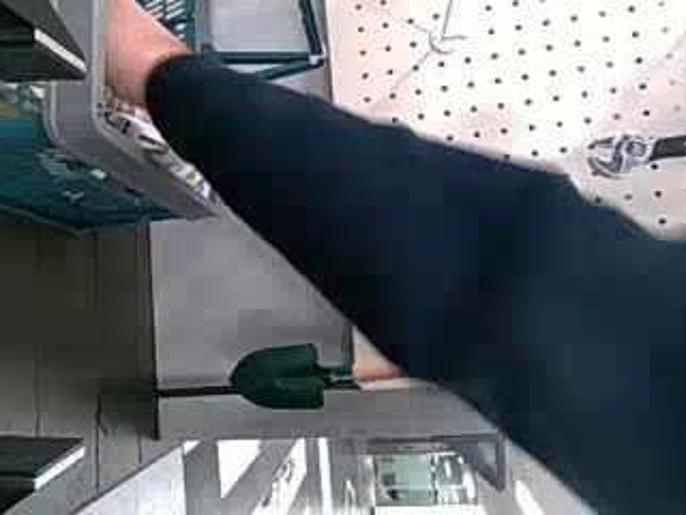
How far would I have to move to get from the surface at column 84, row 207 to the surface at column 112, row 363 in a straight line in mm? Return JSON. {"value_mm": 183}
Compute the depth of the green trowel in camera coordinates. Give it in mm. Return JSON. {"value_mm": 430}
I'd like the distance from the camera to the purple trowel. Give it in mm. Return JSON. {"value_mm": null}
